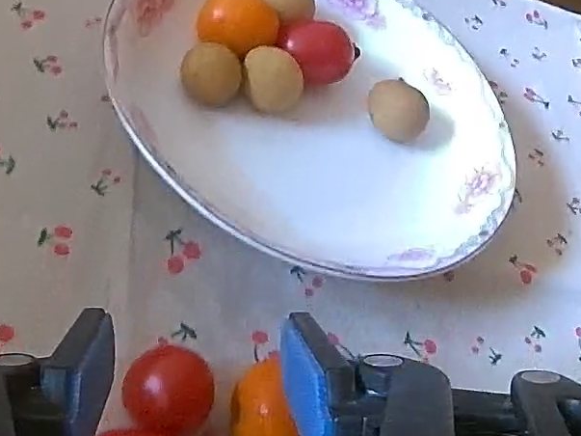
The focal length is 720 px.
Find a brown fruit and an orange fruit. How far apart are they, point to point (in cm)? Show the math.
Brown fruit: at (277, 82), depth: about 29.3 cm
Orange fruit: at (239, 21), depth: about 30.1 cm
Gap in the image plane: about 3.1 cm
Depth gap = 30.1 - 29.3 = 0.8 cm
Distance = sqrt(gap in the image plane^2 + depth gap^2) = sqrt(3.1^2 + 0.8^2) = 3.2 cm
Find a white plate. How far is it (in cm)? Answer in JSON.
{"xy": [308, 186], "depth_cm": 29.2}
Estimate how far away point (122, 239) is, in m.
0.257
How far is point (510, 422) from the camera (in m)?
0.088
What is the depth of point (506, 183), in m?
0.286
